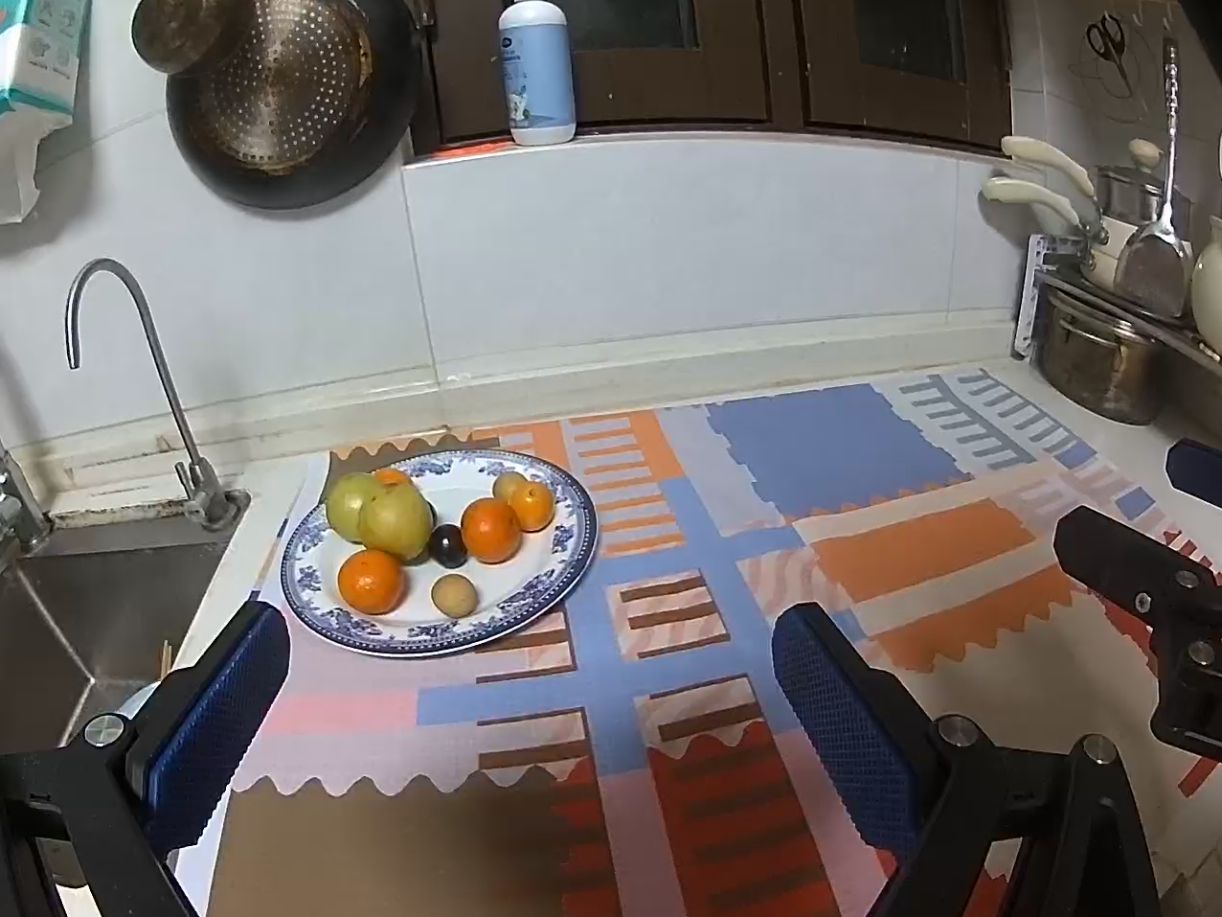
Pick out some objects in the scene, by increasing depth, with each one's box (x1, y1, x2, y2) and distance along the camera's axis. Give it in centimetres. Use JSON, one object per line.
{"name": "orange fruit", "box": [337, 549, 404, 615], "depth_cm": 33.4}
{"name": "blue and white plate", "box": [281, 448, 598, 657], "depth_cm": 34.7}
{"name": "green pear", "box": [358, 484, 434, 562], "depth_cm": 35.8}
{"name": "orange fruit", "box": [461, 497, 521, 564], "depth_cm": 36.4}
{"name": "green pear", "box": [326, 473, 386, 543], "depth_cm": 39.0}
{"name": "orange fruit", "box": [507, 481, 554, 533], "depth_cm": 39.4}
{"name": "chrome faucet", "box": [65, 258, 242, 531], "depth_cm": 45.8}

